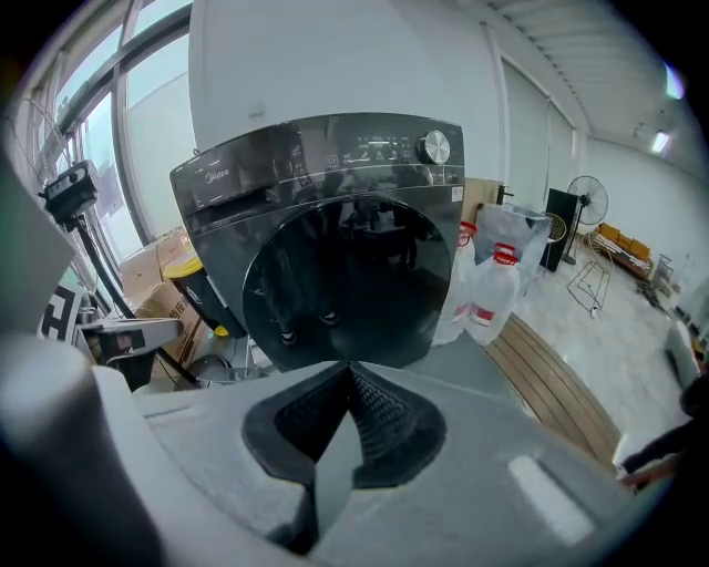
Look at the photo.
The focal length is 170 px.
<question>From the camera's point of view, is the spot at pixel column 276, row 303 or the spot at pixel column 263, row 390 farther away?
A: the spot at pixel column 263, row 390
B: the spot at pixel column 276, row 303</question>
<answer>B</answer>
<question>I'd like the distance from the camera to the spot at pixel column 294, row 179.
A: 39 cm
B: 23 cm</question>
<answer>B</answer>
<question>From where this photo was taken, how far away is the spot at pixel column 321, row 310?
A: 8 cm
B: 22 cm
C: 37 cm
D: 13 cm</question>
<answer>C</answer>
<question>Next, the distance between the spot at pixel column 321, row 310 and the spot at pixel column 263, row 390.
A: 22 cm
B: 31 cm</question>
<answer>B</answer>
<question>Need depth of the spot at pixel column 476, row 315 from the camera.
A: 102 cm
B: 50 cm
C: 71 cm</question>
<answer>C</answer>
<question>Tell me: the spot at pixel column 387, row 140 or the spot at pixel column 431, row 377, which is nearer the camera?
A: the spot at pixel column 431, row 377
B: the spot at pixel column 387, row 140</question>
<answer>B</answer>
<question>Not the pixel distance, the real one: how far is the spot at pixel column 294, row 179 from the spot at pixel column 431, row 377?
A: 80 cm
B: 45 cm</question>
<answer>A</answer>
